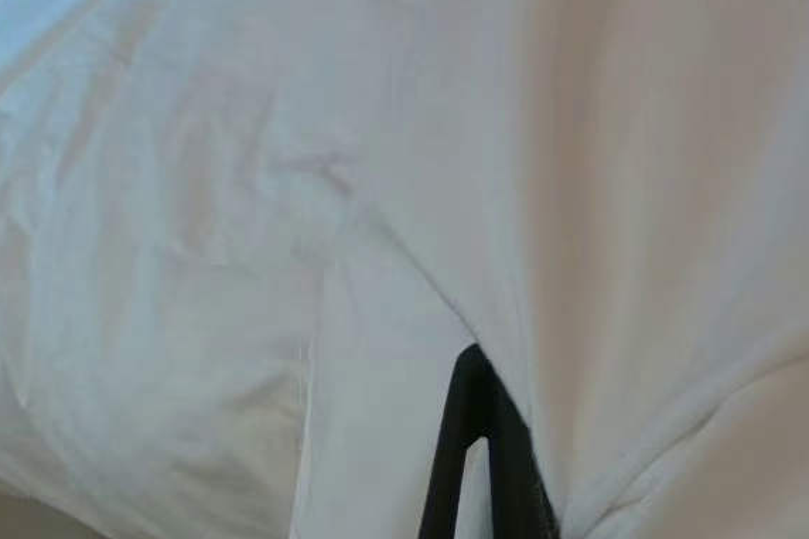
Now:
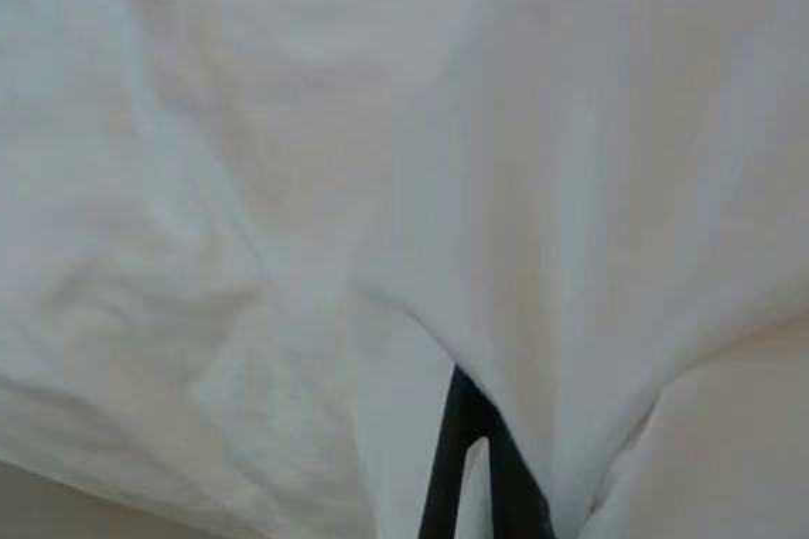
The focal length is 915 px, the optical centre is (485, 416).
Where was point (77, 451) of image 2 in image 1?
[218, 532]
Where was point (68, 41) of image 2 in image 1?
[288, 224]
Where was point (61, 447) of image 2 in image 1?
[205, 527]
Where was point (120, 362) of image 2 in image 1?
[281, 459]
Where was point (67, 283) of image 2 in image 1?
[257, 393]
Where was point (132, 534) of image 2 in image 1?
out of view
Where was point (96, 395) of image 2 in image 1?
[254, 483]
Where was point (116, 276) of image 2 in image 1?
[298, 392]
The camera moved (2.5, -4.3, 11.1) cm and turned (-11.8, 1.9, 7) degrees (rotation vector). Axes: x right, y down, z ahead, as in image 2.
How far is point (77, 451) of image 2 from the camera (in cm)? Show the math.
In image 1: (218, 532)
Lens distortion: small
Without the rotation = (218, 532) rotated by (11.8, -1.9, -7) degrees = (192, 377)
Shift in x = 192 - 77 = 115 px
Pixels from centre = 192 - 485 = -293 px
Depth = (focal length · move right - pixels from centre · move ahead) / shift = (915 · 2.5 - (-293) · 11.1) / 115 = (2287.5 - (-3252.3)) / 115 = 5539.8 / 115 = 48.2 cm
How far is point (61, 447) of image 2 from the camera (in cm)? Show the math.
In image 1: (205, 527)
Lens distortion: small
Without the rotation = (205, 527) rotated by (11.8, -1.9, -7) degrees = (178, 374)
Shift in x = 178 - 61 = 117 px
Pixels from centre = 178 - 485 = -307 px
Depth = (focal length · move right - pixels from centre · move ahead) / shift = (915 · 2.5 - (-307) · 11.1) / 117 = (2287.5 - (-3407.7)) / 117 = 5695.2 / 117 = 48.7 cm
